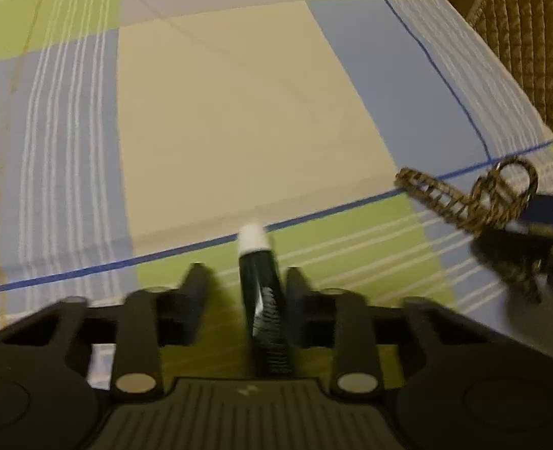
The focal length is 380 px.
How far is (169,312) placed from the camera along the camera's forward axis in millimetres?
97

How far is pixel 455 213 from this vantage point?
0.197 metres

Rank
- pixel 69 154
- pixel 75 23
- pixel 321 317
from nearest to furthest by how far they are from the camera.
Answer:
pixel 321 317 < pixel 69 154 < pixel 75 23

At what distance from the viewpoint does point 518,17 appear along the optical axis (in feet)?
1.854

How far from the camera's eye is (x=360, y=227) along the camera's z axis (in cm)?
19.4

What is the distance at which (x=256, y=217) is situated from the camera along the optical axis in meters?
0.190

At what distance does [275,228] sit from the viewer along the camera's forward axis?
0.189 meters

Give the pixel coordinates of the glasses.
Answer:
[478, 197]

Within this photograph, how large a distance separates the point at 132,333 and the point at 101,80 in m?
0.198

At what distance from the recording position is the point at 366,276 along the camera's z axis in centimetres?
18.3

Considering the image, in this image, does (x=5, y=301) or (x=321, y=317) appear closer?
(x=321, y=317)

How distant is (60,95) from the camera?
0.678ft

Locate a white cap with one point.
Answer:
(254, 239)

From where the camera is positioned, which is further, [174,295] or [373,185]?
[373,185]

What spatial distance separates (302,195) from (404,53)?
15.2cm

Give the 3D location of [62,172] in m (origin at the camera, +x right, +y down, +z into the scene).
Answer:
(-0.119, -0.027, 0.186)

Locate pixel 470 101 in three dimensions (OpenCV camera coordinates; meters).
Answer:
(0.144, -0.085, 0.241)

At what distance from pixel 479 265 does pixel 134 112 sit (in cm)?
21.8

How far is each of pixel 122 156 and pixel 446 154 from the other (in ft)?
0.638
